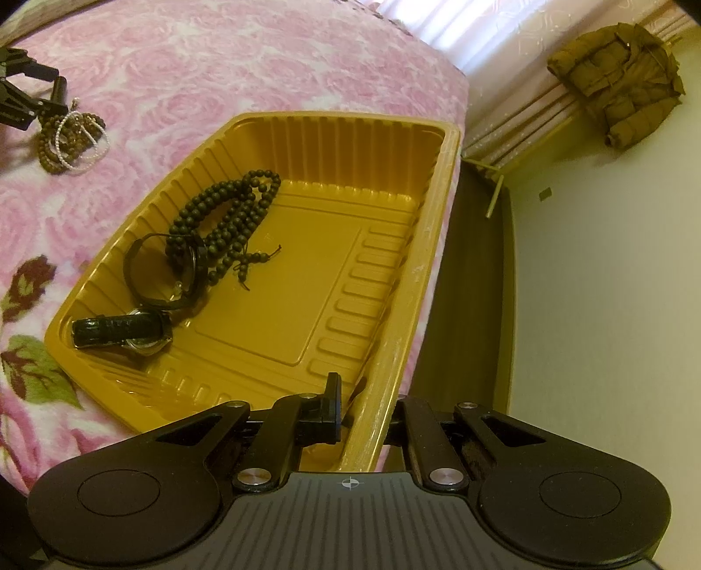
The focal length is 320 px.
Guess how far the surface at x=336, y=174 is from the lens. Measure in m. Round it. about 0.27 m
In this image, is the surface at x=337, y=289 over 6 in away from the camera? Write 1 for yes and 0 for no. 1
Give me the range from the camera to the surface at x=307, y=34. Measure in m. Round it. about 0.54 m
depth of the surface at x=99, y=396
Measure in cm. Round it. about 12 cm
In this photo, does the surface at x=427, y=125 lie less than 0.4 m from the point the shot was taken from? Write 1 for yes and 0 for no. 1
